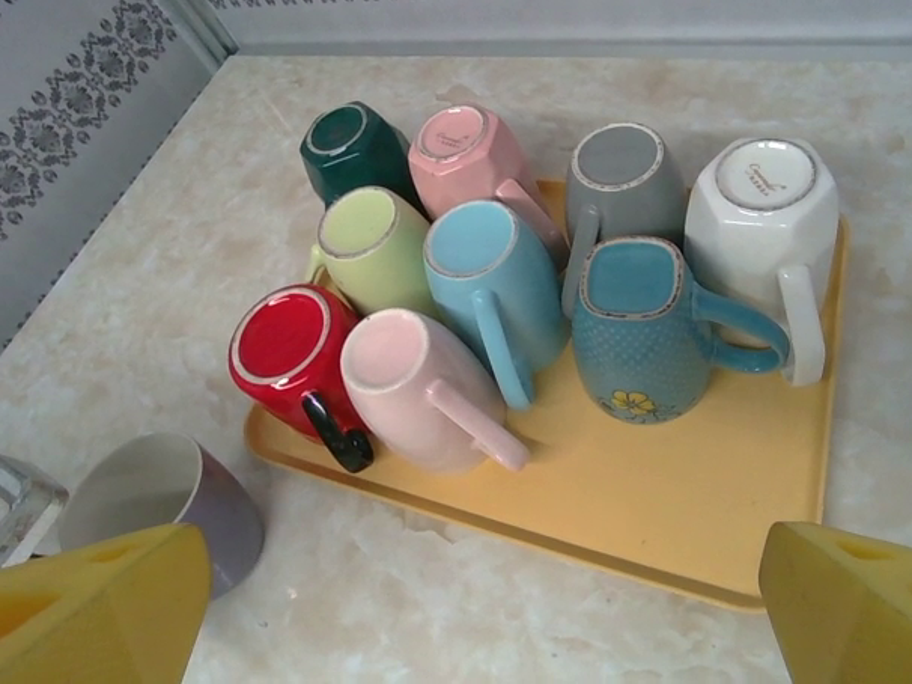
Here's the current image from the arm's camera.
Question: Sharing only one half of the picture, right or left, which half would mostly leave out the blue mug at (647, 345)?
Answer: left

Question: If you stood in front of the camera facing into its lens, which hand would be on the side of the white mug at (763, 202): left or right?
Answer: left

Question: If the image is turned a quarter turn counterclockwise, does the pink mug at (423, 393) end up higher or lower than the blue mug at (647, 345)?
Answer: lower

Question: If you tore the picture into two strips with a vertical tear separating the green mug at (352, 149) from the white mug at (763, 202), which strip would the green mug at (352, 149) be on, the left or right strip?
Answer: left

